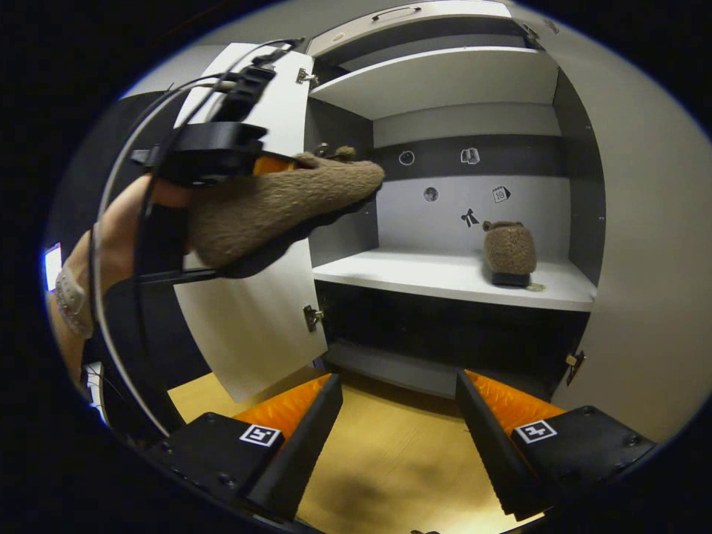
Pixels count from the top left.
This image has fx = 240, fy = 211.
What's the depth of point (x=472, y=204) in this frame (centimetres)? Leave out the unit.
48.2
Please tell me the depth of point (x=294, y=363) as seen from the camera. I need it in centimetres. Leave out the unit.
42.4
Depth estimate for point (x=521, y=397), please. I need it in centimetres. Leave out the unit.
7.8
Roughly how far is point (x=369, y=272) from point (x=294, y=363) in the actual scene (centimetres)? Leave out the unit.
25.3
